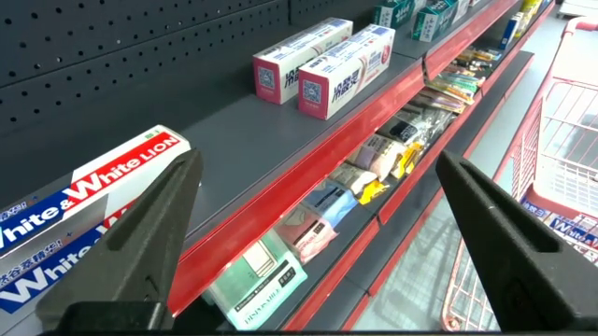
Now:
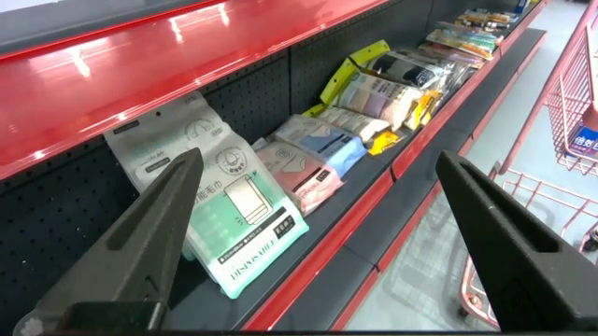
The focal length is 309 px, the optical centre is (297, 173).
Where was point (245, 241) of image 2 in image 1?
[256, 291]
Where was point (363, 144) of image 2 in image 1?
[354, 195]
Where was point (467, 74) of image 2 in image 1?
[449, 120]
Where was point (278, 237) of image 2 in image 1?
[282, 286]
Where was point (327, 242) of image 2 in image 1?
[322, 286]
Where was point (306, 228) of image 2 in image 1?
[305, 276]
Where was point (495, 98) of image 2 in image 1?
[482, 125]
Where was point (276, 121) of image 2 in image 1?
hidden
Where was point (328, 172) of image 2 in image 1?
[323, 224]
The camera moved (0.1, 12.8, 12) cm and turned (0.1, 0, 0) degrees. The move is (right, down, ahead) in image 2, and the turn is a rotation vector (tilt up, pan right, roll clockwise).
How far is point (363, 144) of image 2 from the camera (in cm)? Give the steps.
Same point in image 1: (354, 195)
Lens distortion: small
Corrected for the turn = (354, 195) rotated by (-0.1, 0, 0) degrees = (354, 196)
Shift in y = 196 - 144 = 52 px
Pixels from centre = 196 - 173 = 23 px
Depth = (focal length * move down - pixels from centre * move ahead) / shift = (309 * 12.8 - 23 * 12) / 52 = (3955.2 - 276) / 52 = 3679.2 / 52 = 70.8 cm
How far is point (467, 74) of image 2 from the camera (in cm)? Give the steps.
Same point in image 1: (449, 120)
Lens distortion: small
Corrected for the turn = (449, 120) rotated by (-0.1, 0, 0) degrees = (449, 121)
Shift in y = 121 - 74 = 47 px
Pixels from centre = 121 - 173 = -52 px
Depth = (focal length * move down - pixels from centre * move ahead) / shift = (309 * 12.8 - (-52) * 12) / 47 = (3955.2 - (-624)) / 47 = 4579.2 / 47 = 97.4 cm
